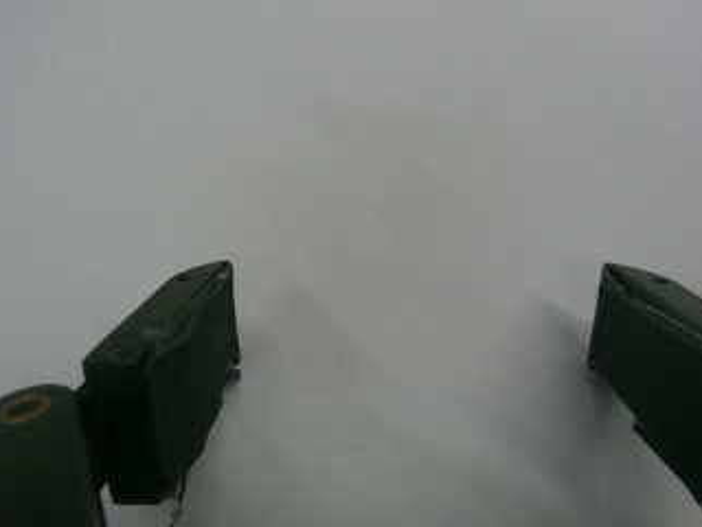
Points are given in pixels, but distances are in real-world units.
### Let me check the distance from the spot at x=424, y=356 to the spot at x=229, y=438.
Roughly 4.4 cm.

### Estimate the distance between the camera and the spot at x=336, y=227.
Roughly 12.1 cm.

### Kindly provide the distance between the spot at x=338, y=492 and the spot at x=248, y=154.
Roughly 8.9 cm.

### What is the distance between the camera and the spot at x=338, y=492?
Roughly 9.1 cm.

### Would you say the spot at x=229, y=438 lies more than 7.4 cm from where the camera is?
Yes.

### Guess how far the spot at x=257, y=229 is from the lens.
Roughly 12.2 cm.

### From where this photo was taken, how far away is the spot at x=248, y=154?
Roughly 13.3 cm.

